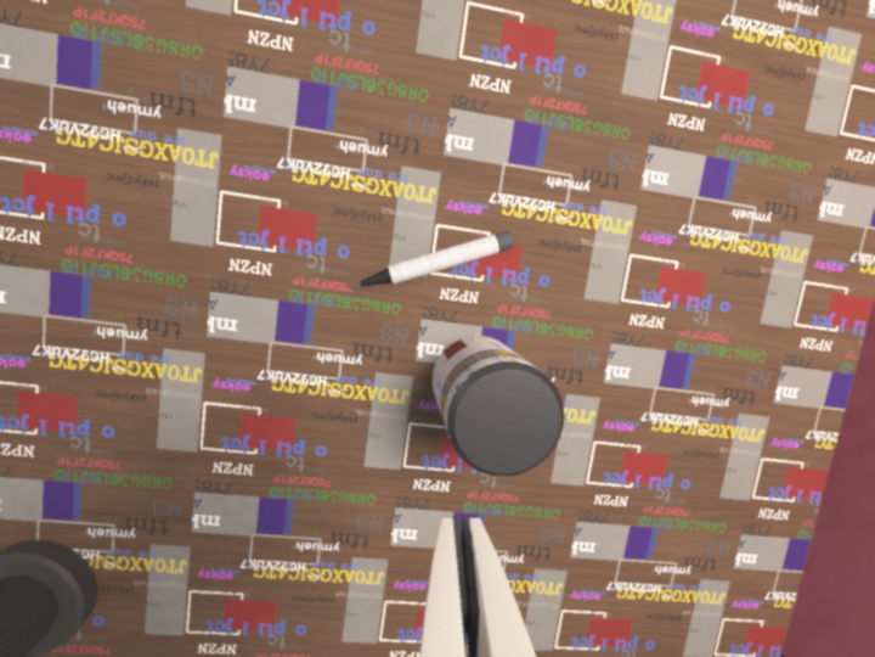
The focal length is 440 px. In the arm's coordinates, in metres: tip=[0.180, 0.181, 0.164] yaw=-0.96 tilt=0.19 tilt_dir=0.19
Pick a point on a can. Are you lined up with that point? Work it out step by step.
Can: pixel (496, 406)
Where the gripper would land: (415, 359)
Error right in the picture ≈ 0.043 m
Error up in the picture ≈ -0.007 m
Picture right, in the arm's axes = (cos(yaw), sin(yaw)) = (cos(-0.96), sin(-0.96)) = (0.574, -0.819)
Picture up, in the arm's axes = (-sin(yaw), cos(yaw)) = (0.819, 0.574)
Move = error right · picture right + error up · picture up = 0.043 · (0.574, -0.819) + (-0.007) · (0.819, 0.574) = (0.019, -0.039) m
New position = tip + move = (0.180, 0.181) + (0.019, -0.039) = (0.199, 0.142) m
Length of the move = √(0.019² + (-0.039)²) = 0.043 m
Lined up (within 0.02 m)? 0.043 ≥ 0.02, so no
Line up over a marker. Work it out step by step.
Marker: pixel (441, 259)
Where the gripper would land: (415, 359)
Error right in the picture ≈ 0.019 m
Error up in the picture ≈ 0.082 m
Picture right, in the arm's axes = (cos(yaw), sin(yaw)) = (cos(-0.96), sin(-0.96)) = (0.574, -0.819)
Picture up, in the arm's axes = (-sin(yaw), cos(yaw)) = (0.819, 0.574)
Move = error right · picture right + error up · picture up = 0.019 · (0.574, -0.819) + 0.082 · (0.819, 0.574) = (0.078, 0.032) m
New position = tip + move = (0.180, 0.181) + (0.078, 0.032) = (0.258, 0.213) m
Length of the move = √(0.078² + 0.032²) = 0.084 m
Lined up before moving (within 0.02 m)? 0.084 ≥ 0.02, so no
